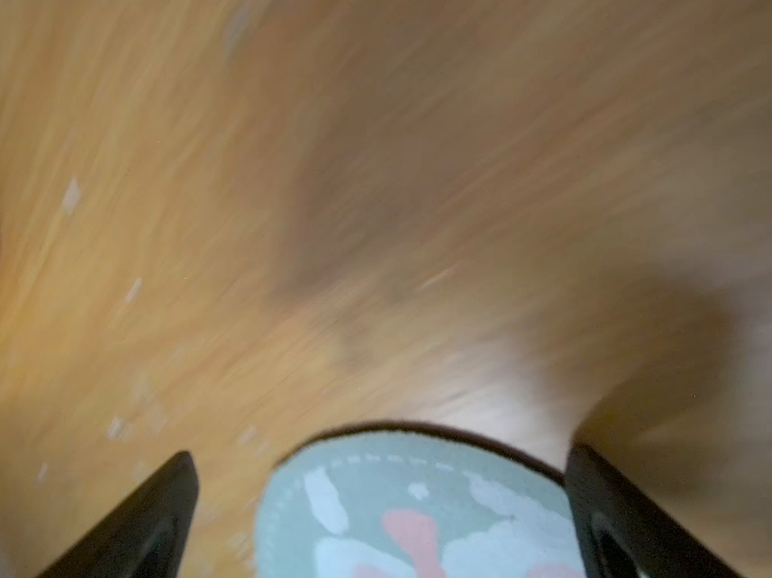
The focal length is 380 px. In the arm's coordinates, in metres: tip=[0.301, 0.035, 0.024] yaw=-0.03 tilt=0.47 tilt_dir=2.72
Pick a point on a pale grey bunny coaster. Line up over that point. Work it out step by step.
Pale grey bunny coaster: at (417, 522)
Where the gripper would land: (399, 418)
Offset right in the image ~ 0.007 m
Offset up in the image ~ -0.034 m
Image right, in the arm's axes = (cos(yaw), sin(yaw)) = (cos(-0.03), sin(-0.03)) = (1.000, -0.030)
Image up, in the arm's axes = (-sin(yaw), cos(yaw)) = (0.030, 1.000)
Move = offset right * image right + offset up * image up = 0.007 * (1.000, -0.030) + (-0.034) * (0.030, 1.000) = (0.006, -0.034) m
New position = tip + move = (0.301, 0.035) + (0.006, -0.034) = (0.307, 0.001) m
Distance to move = sqrt(0.006**2 + (-0.034)**2) = 0.035 m
Already lined up (within 0.02 m)? 0.035 >= 0.02, so no
